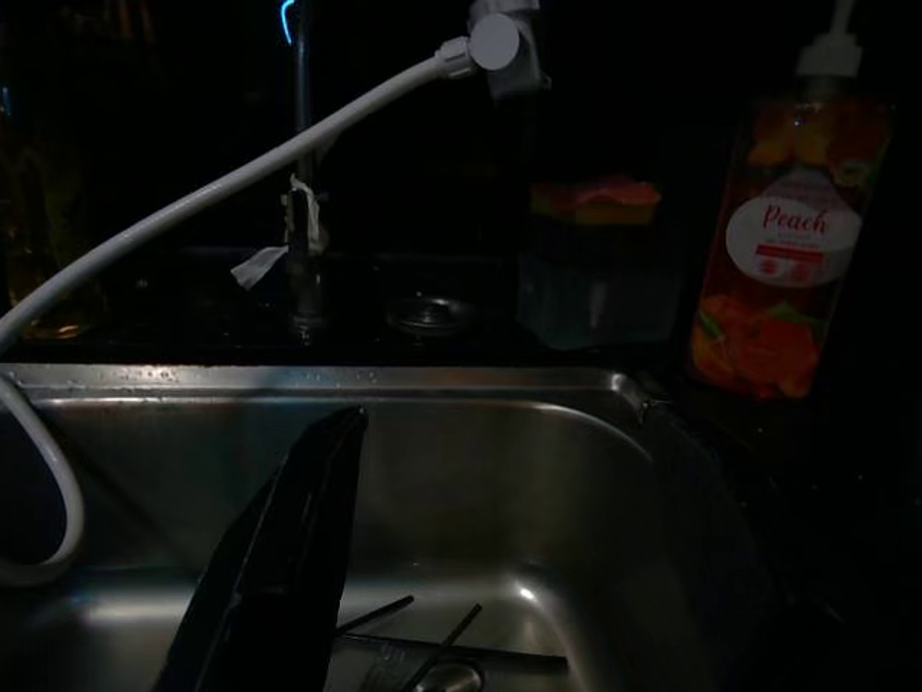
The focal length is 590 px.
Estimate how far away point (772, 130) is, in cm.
38.0
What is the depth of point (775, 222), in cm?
39.3
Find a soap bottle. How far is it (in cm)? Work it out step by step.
Position in the image: (811, 147)
Opposite edges: (734, 390), (847, 34)
Apparent span = sqrt((847 - 734)^2 + (390 - 34)^2) = 374 px
Actual span: about 24.3 cm
Depth = focal length * actual span / apparent span = 590 * 24.3 / 374 = 38.3 cm
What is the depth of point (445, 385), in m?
0.486
